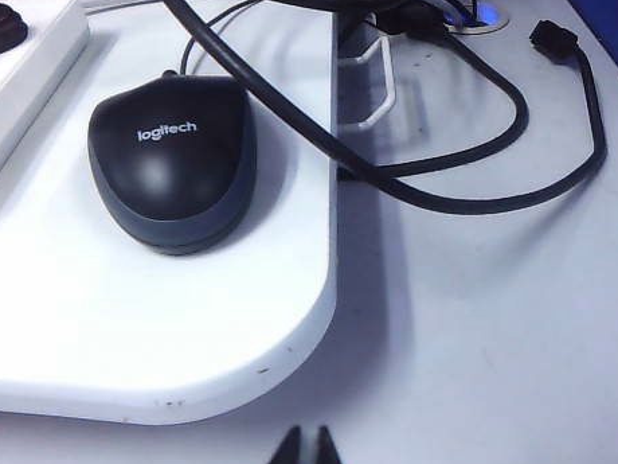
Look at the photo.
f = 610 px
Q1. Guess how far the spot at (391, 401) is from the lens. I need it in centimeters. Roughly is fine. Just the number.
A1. 23

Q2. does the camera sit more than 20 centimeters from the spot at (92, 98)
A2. Yes.

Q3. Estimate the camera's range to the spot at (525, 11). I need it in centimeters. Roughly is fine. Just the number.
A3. 49

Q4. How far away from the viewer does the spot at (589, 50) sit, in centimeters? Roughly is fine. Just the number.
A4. 43

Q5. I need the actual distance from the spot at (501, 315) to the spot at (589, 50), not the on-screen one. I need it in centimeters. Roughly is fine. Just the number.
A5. 28

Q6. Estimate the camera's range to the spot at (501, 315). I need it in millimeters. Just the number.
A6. 257

